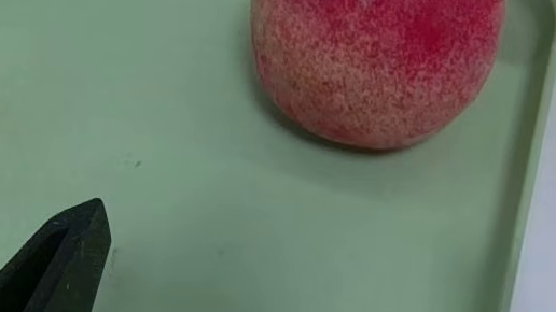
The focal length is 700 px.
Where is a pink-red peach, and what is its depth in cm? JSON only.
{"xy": [376, 2], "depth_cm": 16.6}
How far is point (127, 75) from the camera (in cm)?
23.2
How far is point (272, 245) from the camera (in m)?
0.202
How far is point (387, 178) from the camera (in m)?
0.214
